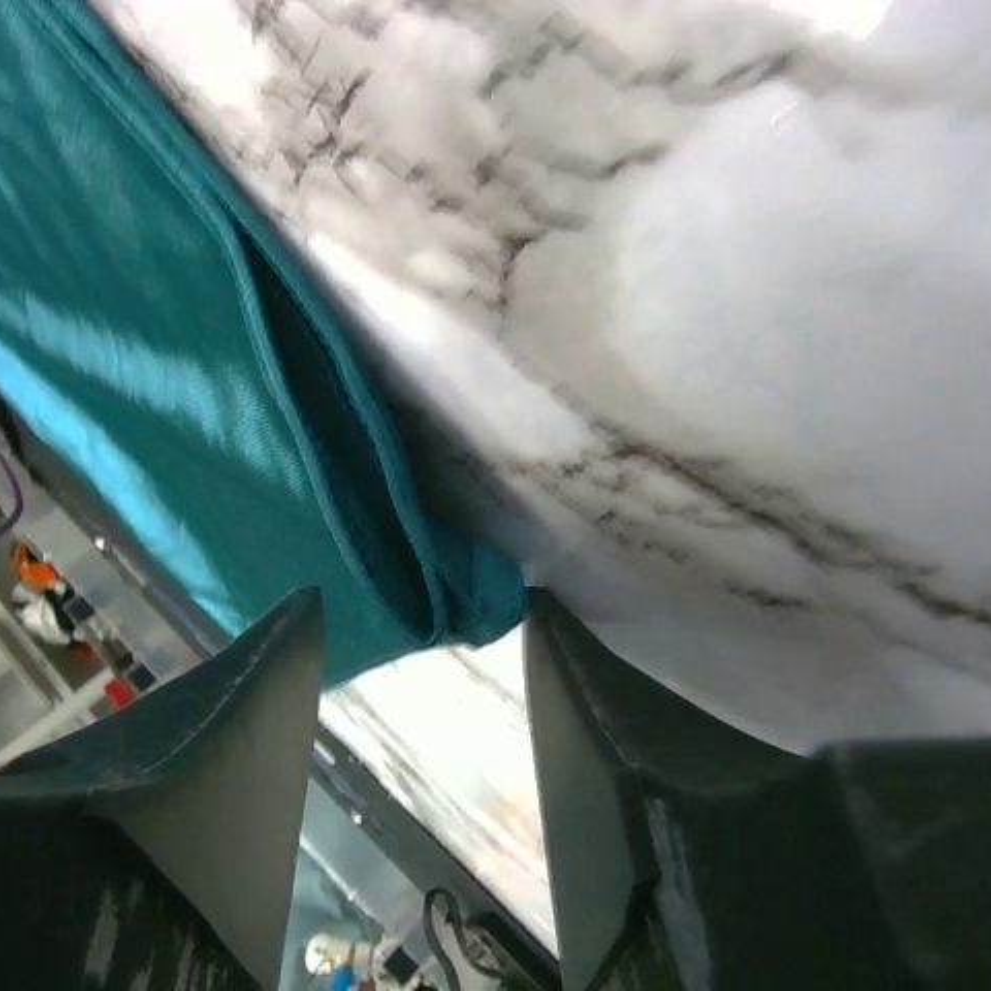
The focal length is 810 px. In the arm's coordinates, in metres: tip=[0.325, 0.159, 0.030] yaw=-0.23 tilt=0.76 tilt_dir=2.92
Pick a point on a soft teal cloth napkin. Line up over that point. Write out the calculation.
Soft teal cloth napkin: at (108, 277)
Where the gripper would land: (445, 586)
Error right in the picture ≈ -0.120 m
Error up in the picture ≈ 0.009 m
Picture right, in the arm's axes = (cos(yaw), sin(yaw)) = (cos(-0.23), sin(-0.23)) = (0.974, -0.228)
Picture up, in the arm's axes = (-sin(yaw), cos(yaw)) = (0.228, 0.974)
Move = error right · picture right + error up · picture up = -0.120 · (0.974, -0.228) + 0.009 · (0.228, 0.974) = (-0.115, 0.036) m
New position = tip + move = (0.325, 0.159) + (-0.115, 0.036) = (0.210, 0.195) m
Length of the move = √((-0.115)² + 0.036²) = 0.121 m
Lined up to begin with (within 0.02 m)? 0.121 ≥ 0.02, so no
